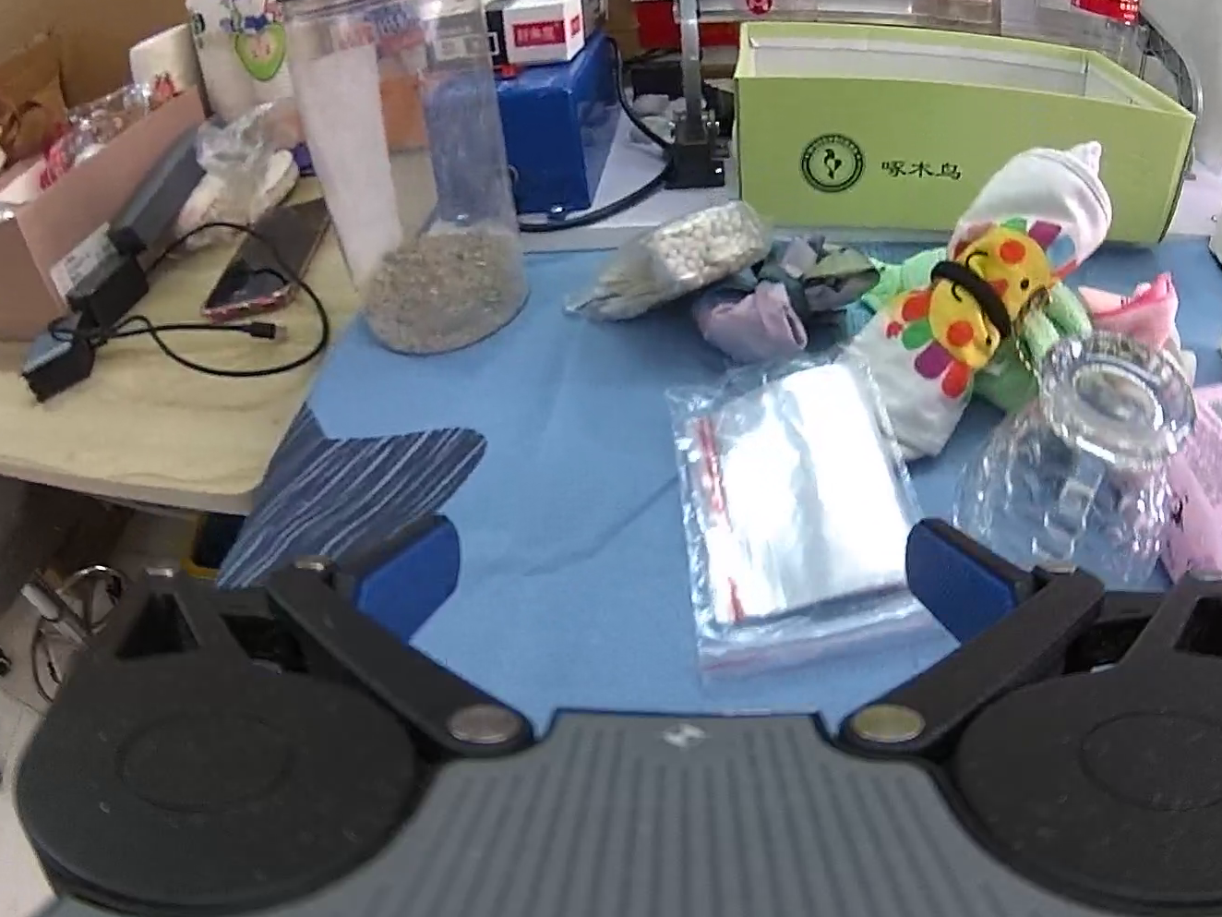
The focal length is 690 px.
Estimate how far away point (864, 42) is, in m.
0.450
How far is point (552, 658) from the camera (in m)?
0.205
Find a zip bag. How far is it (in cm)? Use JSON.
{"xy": [793, 491], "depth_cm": 23.8}
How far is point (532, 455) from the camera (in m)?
0.278
